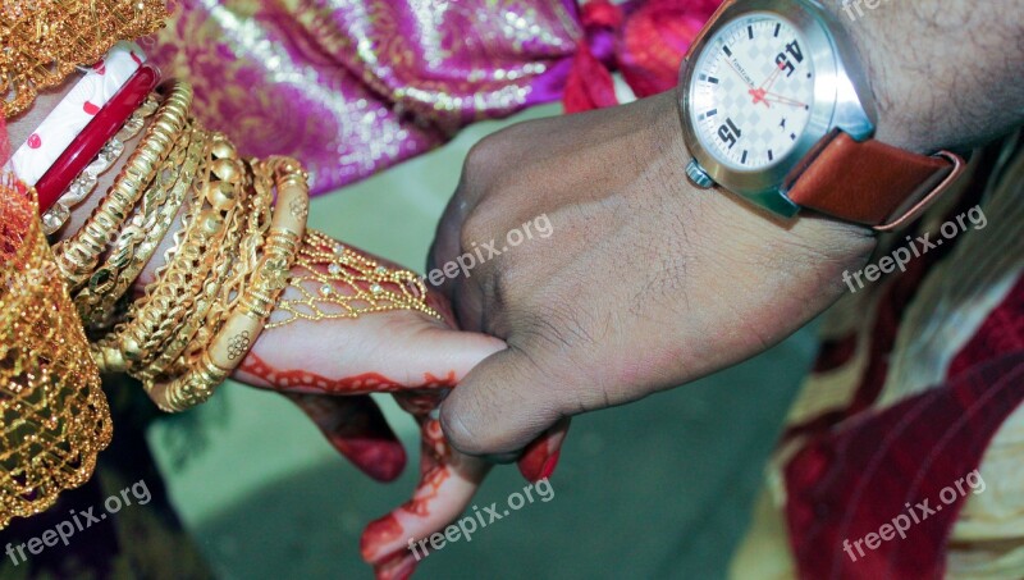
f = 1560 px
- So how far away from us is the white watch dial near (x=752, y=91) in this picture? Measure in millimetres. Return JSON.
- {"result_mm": 371}
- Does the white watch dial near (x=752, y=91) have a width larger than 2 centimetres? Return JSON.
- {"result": true}
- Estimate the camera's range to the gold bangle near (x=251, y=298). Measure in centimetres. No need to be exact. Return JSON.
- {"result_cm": 41}
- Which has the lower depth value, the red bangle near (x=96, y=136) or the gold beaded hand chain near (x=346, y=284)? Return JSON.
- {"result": "red bangle"}
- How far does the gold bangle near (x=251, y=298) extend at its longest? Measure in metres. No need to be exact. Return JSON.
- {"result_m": 0.07}
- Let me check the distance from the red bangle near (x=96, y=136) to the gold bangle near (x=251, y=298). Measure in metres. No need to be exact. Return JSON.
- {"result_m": 0.06}
